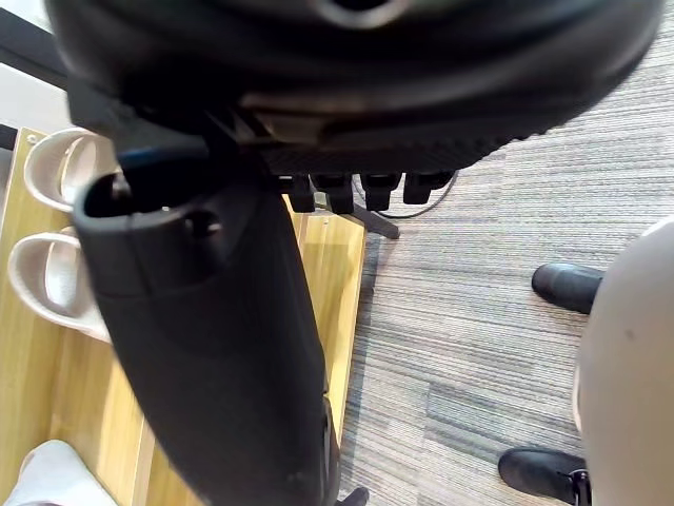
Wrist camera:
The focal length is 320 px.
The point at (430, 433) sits 58.4 cm from the camera.
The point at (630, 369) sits 13.6 cm from the camera.
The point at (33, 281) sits 27.5 cm from the camera.
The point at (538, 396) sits 50.5 cm from the camera.
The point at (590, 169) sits 51.1 cm from the camera.
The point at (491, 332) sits 55.3 cm from the camera.
